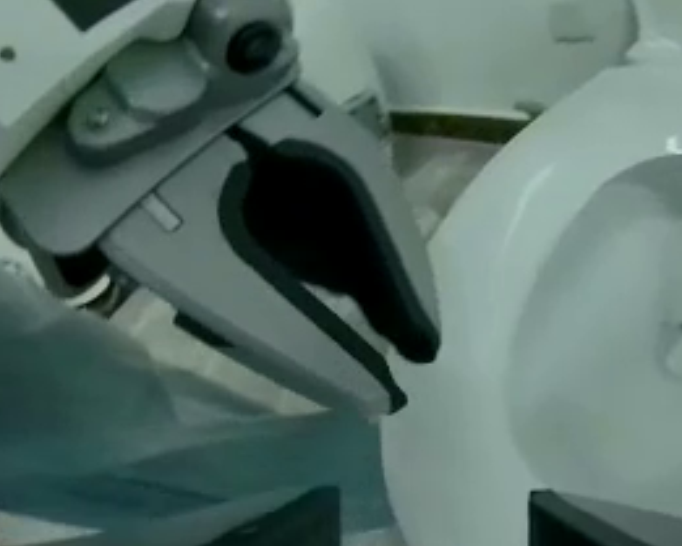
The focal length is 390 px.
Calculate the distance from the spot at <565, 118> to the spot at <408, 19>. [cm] about 87.4 cm
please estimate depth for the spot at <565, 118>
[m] about 0.287 m
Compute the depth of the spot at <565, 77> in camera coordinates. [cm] about 74.2 cm
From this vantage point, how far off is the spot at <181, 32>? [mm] about 103 mm
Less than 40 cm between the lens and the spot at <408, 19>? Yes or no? no
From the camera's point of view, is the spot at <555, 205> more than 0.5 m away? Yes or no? no
